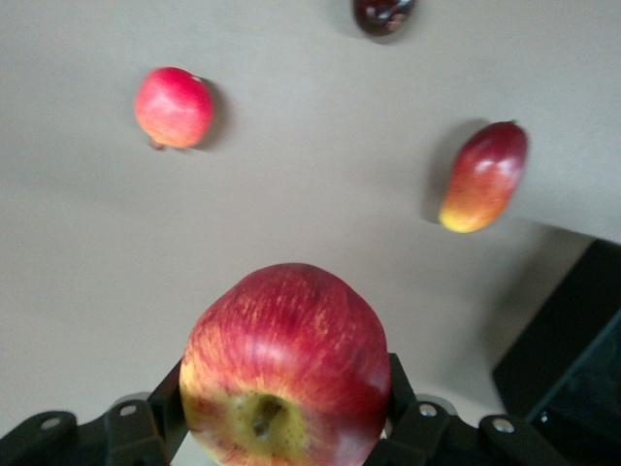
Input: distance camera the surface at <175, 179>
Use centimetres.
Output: About 45.8 centimetres.
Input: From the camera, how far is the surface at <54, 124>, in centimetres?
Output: About 45.2 centimetres.
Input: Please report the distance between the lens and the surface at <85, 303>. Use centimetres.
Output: About 52.4 centimetres.
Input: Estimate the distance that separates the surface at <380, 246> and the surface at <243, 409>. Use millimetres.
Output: About 359 millimetres.
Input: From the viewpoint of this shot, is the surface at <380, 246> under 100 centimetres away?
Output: Yep.
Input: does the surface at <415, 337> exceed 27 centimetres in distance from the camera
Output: Yep.
